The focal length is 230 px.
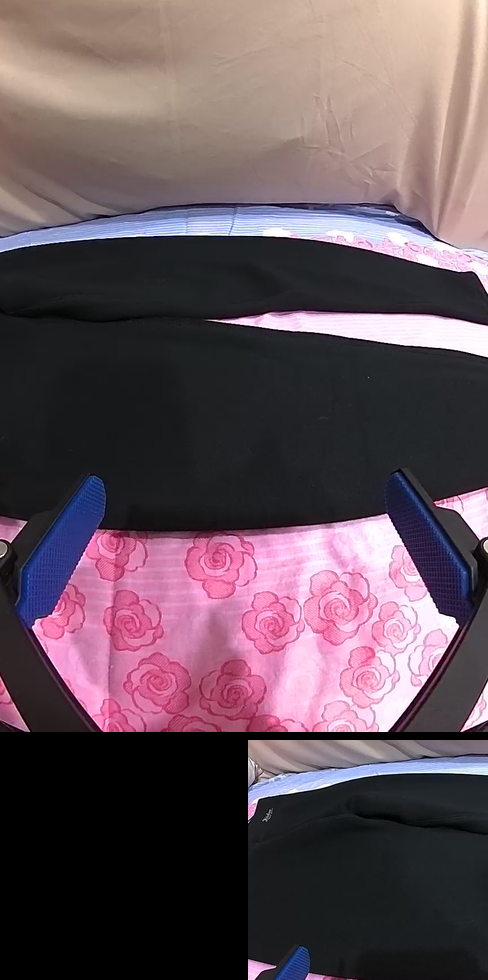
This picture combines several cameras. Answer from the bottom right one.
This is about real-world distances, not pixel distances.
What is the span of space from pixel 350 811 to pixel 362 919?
0.157 meters

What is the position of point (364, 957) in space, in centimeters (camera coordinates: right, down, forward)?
(-0.5, 8.3, 18.5)

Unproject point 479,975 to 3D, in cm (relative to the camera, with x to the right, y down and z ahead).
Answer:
(8.6, 9.1, 14.9)

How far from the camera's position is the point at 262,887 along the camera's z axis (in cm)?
27.1

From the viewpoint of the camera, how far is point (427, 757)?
1.609 ft

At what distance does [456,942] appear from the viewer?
175 mm

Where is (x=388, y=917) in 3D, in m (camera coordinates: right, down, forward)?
(0.019, 0.053, 0.209)

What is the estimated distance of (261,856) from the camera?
311mm

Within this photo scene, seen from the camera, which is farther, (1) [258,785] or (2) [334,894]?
(1) [258,785]

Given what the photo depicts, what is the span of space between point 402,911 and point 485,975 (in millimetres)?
96

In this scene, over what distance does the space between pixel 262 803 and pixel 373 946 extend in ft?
1.366

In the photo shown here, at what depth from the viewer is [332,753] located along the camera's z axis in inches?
20.14

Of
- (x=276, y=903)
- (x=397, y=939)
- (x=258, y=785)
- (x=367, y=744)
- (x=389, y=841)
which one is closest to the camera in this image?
(x=397, y=939)

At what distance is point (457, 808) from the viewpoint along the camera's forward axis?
0.276 m

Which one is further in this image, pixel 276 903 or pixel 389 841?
pixel 389 841

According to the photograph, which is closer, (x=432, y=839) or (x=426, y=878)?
(x=426, y=878)

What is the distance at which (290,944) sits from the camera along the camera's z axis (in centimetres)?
20.7

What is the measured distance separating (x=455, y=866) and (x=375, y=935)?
11.4 centimetres

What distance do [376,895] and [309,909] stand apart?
0.238ft

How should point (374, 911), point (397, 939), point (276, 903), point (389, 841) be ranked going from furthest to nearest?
point (389, 841)
point (276, 903)
point (374, 911)
point (397, 939)

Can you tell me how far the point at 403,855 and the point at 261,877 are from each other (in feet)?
0.615

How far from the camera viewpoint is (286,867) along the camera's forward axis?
0.285 meters

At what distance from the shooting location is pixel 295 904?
24.2 cm
